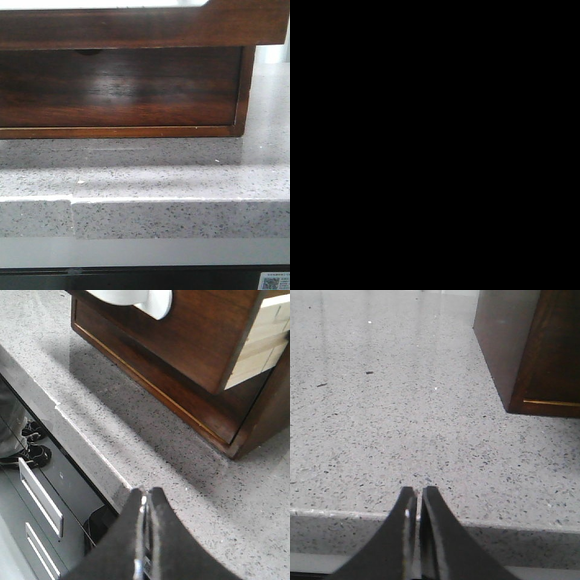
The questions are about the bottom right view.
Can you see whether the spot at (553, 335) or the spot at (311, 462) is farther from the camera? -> The spot at (553, 335).
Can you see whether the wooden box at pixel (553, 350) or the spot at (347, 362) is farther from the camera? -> The spot at (347, 362).
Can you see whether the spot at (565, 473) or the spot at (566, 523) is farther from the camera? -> The spot at (565, 473).
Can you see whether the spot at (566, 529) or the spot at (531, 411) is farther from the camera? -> The spot at (531, 411).
